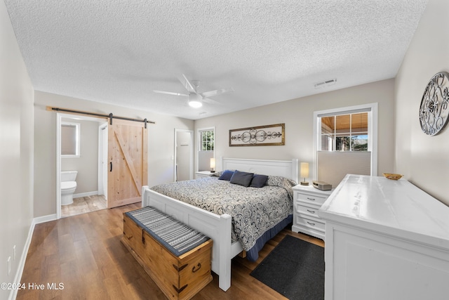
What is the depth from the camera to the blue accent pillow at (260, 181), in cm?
331.2
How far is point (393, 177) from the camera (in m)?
1.819
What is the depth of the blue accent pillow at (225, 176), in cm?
405.5
